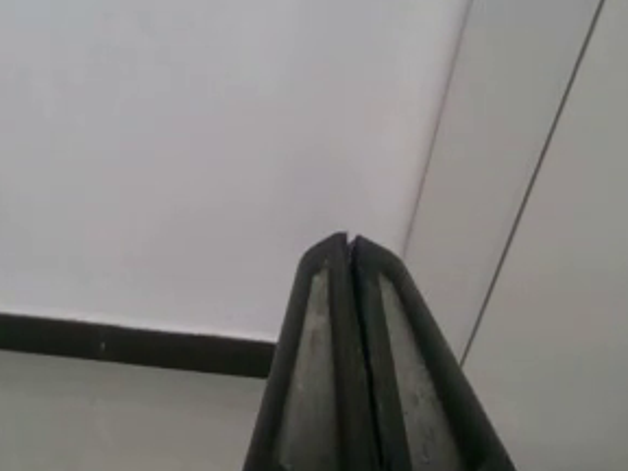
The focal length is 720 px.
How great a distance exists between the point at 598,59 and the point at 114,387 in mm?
805

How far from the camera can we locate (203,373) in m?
1.06

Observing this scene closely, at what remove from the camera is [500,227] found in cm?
58.1

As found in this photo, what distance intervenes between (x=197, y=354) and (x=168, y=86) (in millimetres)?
417

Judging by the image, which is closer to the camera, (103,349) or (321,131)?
(321,131)

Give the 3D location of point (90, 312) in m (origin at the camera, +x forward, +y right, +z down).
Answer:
(1.017, -0.331, 0.114)

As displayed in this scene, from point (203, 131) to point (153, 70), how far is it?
0.297 ft

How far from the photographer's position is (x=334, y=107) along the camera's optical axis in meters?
0.84

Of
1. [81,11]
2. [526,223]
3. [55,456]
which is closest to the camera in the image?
[526,223]

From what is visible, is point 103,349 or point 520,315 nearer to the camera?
point 520,315

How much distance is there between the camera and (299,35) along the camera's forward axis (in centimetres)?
78.8

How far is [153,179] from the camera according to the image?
886 millimetres

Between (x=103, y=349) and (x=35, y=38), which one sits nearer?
(x=35, y=38)

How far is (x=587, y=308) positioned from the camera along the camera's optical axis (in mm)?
619

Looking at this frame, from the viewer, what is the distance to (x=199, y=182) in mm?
889

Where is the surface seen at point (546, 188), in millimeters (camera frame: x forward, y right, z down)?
(539, 172, -34)

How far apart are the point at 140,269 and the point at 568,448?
587mm

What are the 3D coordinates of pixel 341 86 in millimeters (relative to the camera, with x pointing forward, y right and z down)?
(820, 28, -169)

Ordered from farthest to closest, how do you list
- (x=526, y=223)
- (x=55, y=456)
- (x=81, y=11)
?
(x=55, y=456), (x=81, y=11), (x=526, y=223)

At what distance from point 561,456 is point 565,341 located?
0.19m

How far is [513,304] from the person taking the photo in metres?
0.61

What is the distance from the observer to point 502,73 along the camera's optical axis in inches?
24.11

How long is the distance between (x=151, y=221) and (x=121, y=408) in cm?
28.8
